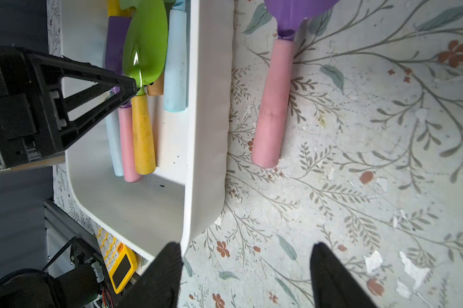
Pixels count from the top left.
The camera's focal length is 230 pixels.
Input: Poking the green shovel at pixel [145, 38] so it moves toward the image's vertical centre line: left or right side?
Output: left
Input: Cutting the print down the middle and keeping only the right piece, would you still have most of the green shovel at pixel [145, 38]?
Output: no
